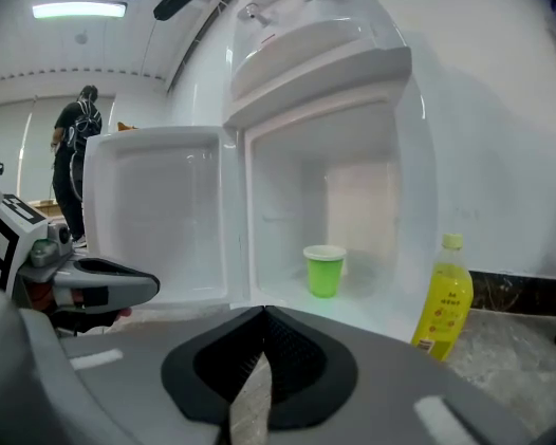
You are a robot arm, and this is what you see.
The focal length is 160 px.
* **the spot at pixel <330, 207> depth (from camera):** 14.1 in.
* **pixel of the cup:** <325, 270>
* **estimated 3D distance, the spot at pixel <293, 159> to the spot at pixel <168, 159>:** 10.5 in.
